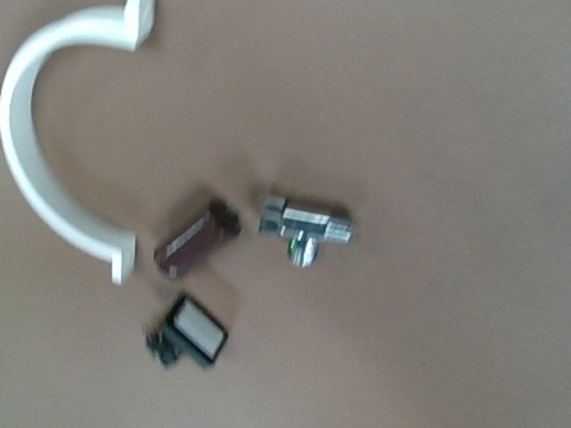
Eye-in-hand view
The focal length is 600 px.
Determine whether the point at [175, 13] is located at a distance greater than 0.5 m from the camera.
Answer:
Nope
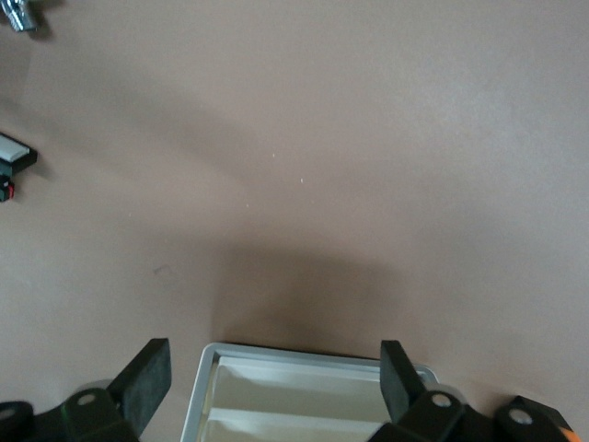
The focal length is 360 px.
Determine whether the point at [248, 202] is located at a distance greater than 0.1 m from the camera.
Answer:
Yep
